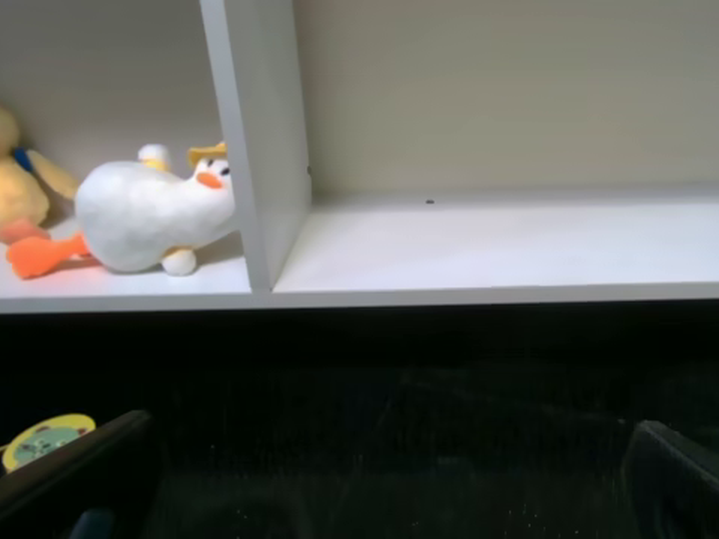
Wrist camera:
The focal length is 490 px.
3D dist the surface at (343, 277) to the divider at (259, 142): 103mm
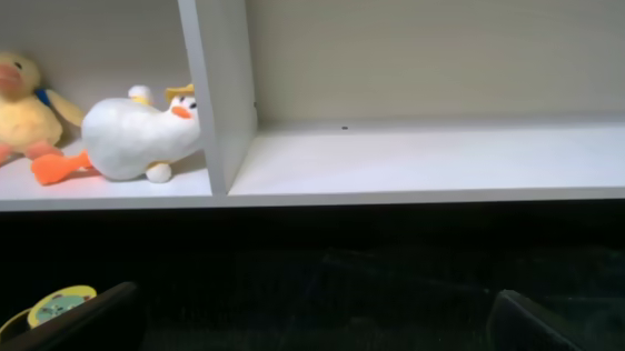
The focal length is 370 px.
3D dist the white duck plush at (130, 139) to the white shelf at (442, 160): 299mm
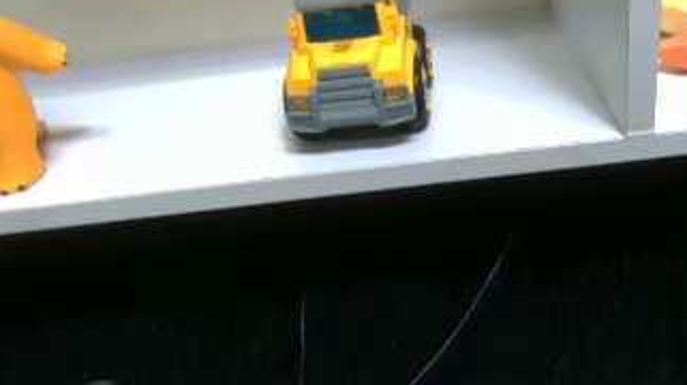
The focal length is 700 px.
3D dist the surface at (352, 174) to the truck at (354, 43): 55mm
